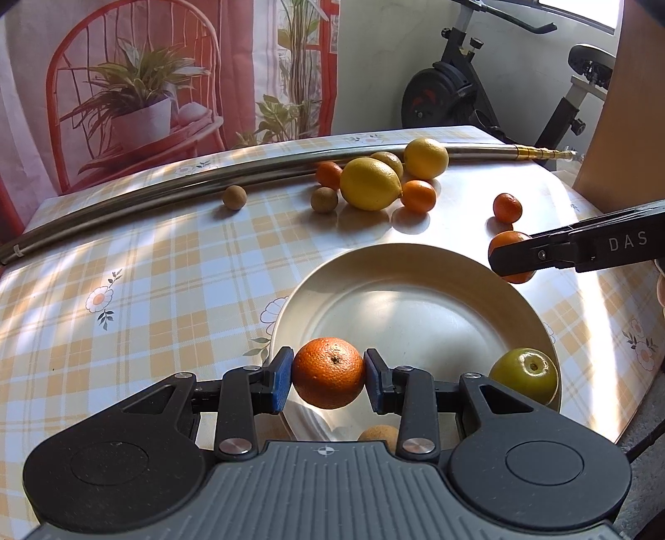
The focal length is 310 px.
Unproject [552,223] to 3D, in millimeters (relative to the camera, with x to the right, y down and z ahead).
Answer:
(312, -80, 340)

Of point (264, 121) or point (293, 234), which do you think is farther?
point (264, 121)

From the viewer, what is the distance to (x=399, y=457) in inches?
2.28

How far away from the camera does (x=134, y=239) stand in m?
0.28

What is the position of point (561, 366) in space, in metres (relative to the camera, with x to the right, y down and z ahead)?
(0.195, 0.071, 0.196)

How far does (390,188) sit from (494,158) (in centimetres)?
30.2

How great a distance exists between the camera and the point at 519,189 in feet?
1.29

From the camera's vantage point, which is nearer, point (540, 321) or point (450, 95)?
point (540, 321)

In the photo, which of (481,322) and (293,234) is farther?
(293,234)

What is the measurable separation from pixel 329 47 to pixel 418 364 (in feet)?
3.37

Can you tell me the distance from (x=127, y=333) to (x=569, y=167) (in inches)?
34.40

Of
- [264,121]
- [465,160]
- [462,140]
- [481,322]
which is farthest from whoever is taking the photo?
[264,121]

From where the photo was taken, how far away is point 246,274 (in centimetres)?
25.6

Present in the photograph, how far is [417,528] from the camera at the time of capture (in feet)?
0.12

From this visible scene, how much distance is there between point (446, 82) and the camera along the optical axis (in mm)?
1030

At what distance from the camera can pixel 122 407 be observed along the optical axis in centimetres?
6.8

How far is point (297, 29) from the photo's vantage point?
67.4 cm

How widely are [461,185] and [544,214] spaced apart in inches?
5.23

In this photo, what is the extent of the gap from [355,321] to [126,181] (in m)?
0.40

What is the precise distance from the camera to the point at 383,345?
207 mm

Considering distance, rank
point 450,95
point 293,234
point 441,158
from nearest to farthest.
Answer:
1. point 293,234
2. point 441,158
3. point 450,95

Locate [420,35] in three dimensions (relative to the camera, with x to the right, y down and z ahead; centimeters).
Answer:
(47.3, -123.8, 114.5)

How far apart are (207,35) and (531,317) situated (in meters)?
0.77
